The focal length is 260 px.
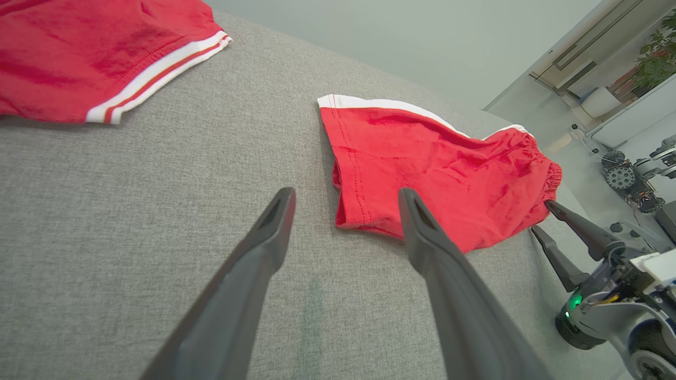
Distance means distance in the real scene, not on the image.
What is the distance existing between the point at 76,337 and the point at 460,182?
274mm

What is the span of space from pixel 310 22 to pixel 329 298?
62.2cm

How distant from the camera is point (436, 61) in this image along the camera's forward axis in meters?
0.72

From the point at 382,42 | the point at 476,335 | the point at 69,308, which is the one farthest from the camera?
the point at 382,42

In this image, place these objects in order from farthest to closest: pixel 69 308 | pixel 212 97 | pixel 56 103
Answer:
pixel 212 97 > pixel 56 103 > pixel 69 308

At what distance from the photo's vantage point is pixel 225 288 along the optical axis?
6.2cm

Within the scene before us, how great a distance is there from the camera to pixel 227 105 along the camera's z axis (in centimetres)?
19.4

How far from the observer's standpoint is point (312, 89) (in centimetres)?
26.0

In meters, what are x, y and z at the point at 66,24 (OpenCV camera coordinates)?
(-0.161, -0.092, 0.140)

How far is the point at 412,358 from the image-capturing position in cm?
16.6

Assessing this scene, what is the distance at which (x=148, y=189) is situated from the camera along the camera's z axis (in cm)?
13.9

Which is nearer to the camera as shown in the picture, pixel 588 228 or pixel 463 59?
pixel 588 228

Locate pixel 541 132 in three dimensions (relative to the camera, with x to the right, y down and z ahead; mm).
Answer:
(1795, -433, 2252)

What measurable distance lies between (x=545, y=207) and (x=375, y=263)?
218 mm

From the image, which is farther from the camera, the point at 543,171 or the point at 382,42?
the point at 382,42

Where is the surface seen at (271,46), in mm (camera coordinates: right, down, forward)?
(-76, -150, 283)

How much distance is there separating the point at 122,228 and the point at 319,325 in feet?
0.38

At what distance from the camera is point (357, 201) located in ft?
0.55

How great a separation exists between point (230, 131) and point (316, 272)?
114mm

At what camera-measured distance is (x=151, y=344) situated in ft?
0.36

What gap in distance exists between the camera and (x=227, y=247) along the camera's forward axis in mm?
143

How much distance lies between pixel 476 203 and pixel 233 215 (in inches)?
8.22

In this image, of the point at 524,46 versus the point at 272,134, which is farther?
the point at 524,46
